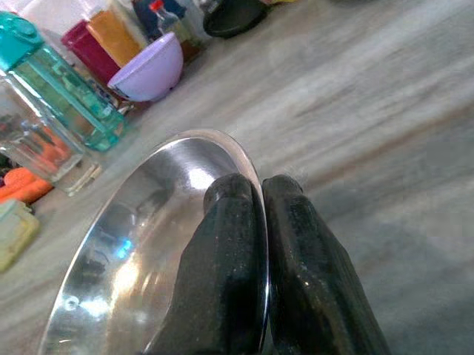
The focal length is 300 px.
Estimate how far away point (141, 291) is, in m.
0.165
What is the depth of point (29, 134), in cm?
35.3
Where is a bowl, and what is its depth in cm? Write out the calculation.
Location: (149, 77)
Opposite edges: (124, 97), (180, 50)
Apparent size = √((180 - 124)² + (97 - 50)²) = 73 px
Real size ≈ 10.8 cm
Depth = focal length × real size / apparent size = 300 × 10.8 / 73 = 44.4 cm
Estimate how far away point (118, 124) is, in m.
0.431
